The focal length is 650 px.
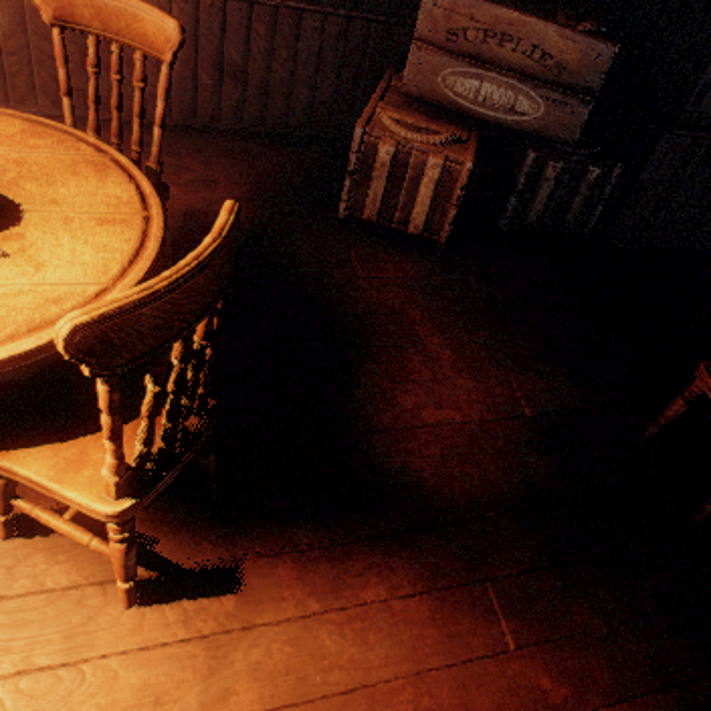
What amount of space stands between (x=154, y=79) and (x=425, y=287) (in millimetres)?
2173

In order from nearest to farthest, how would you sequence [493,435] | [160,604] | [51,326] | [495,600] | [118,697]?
[51,326] → [118,697] → [160,604] → [495,600] → [493,435]

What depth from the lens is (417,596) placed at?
2.26 m

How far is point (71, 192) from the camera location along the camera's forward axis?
218 centimetres

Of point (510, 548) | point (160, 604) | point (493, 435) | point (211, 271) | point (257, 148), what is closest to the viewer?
point (211, 271)

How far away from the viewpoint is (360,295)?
11.2 feet

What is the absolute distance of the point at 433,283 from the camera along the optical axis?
361 centimetres

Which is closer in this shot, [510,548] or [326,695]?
[326,695]

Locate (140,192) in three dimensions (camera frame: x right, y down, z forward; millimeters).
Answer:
(-728, -558, 2258)

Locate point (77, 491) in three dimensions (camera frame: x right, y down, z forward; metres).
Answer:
(-0.72, 0.35, 1.73)

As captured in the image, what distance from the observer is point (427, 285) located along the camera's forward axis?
3.59 metres

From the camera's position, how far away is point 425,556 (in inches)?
93.5

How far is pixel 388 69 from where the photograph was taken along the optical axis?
13.5 feet

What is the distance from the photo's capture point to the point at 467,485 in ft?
8.61

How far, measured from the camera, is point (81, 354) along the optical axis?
1.26m

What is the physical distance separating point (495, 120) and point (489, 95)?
0.47 ft

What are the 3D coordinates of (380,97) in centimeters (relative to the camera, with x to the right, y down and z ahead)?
(16, -151, 378)

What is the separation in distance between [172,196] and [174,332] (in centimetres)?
254

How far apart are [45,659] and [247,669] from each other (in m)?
0.57

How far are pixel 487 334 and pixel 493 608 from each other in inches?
59.8

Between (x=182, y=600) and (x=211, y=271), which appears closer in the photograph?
(x=211, y=271)

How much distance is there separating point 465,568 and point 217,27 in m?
3.43

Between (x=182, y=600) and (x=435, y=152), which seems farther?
(x=435, y=152)
